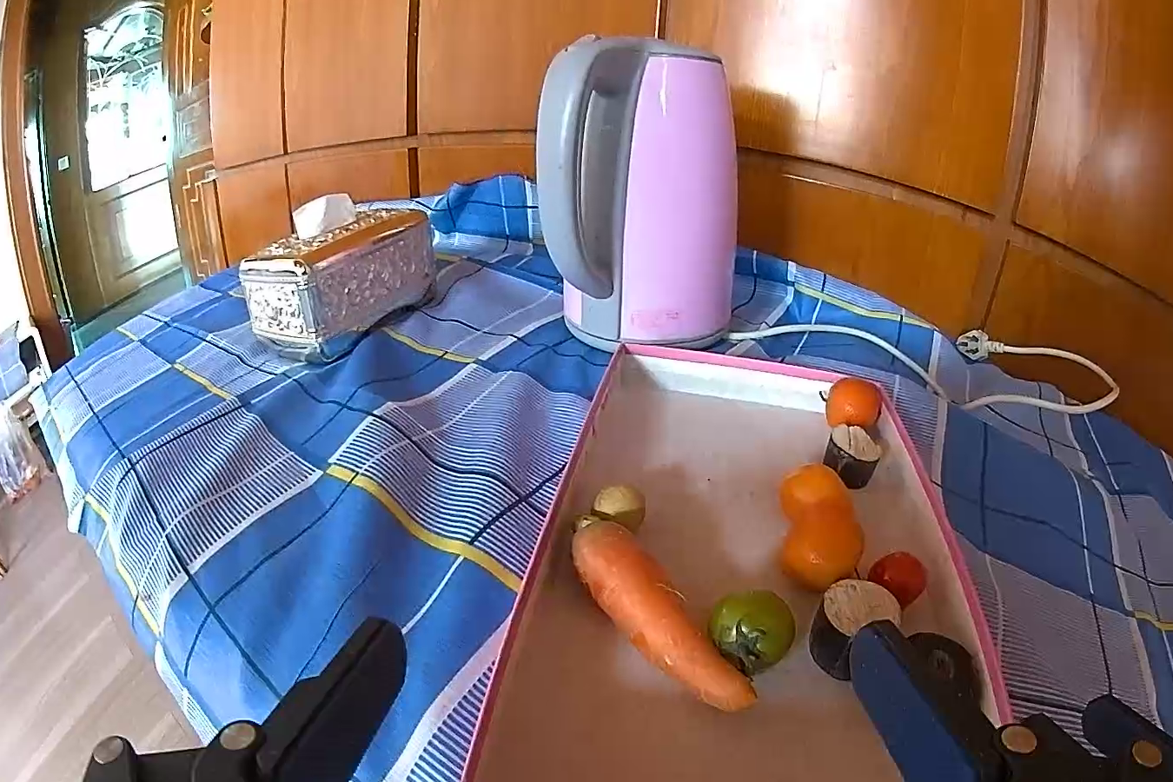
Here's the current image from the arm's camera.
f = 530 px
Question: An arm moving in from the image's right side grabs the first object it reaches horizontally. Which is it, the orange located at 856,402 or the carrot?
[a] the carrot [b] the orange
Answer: [b]

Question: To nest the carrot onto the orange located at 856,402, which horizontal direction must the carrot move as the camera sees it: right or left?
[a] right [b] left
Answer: [a]

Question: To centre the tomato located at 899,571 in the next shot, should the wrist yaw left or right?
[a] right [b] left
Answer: [a]

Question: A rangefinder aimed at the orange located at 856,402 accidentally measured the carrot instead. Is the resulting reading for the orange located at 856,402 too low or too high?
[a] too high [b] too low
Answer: [b]

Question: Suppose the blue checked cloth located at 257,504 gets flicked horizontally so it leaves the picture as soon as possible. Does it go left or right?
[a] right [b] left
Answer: [b]

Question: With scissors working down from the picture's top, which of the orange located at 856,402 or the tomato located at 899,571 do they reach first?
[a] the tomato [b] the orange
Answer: [b]

